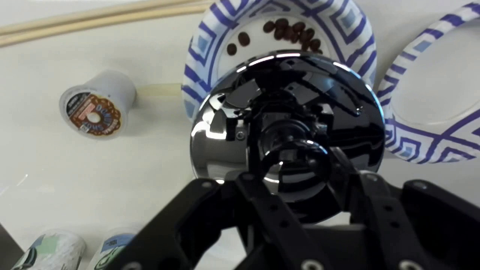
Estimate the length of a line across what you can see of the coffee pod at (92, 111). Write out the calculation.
Physical span ≈ 5.9 cm
Endpoints: (68, 124), (135, 90)
Span in the image = √((135 - 68)² + (124 - 90)²) = 75 px
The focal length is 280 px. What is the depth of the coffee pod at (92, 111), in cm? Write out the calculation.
Depth = focal length · physical span / span in the image = 280 · 5.9 / 75 = 22.0 cm
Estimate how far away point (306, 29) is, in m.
0.210
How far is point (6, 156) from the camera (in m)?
0.293
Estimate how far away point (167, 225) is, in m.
0.093
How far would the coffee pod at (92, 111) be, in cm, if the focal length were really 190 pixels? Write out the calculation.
Depth = focal length · physical span / span in the image = 190 · 5.9 / 75 = 14.9 cm
